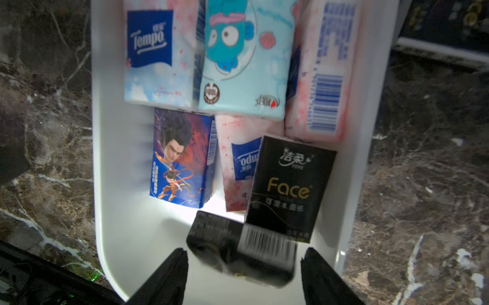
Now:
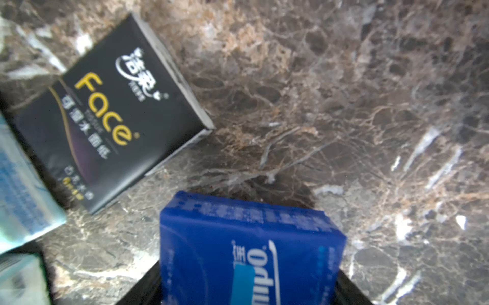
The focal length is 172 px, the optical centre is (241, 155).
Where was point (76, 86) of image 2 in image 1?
moved
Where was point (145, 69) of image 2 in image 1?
moved
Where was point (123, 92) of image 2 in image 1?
moved
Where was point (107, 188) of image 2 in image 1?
moved
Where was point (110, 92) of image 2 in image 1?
moved
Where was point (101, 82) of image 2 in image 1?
moved
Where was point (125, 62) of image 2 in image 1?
moved
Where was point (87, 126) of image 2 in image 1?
moved
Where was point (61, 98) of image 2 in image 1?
moved
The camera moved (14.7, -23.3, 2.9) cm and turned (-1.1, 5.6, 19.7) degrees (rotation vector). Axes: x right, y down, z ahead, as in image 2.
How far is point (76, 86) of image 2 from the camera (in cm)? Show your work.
In image 1: it moved, so can't triangulate
Depth ≈ 6.6 cm
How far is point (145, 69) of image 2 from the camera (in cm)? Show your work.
In image 1: it moved, so can't triangulate
Depth ≈ 6.5 cm
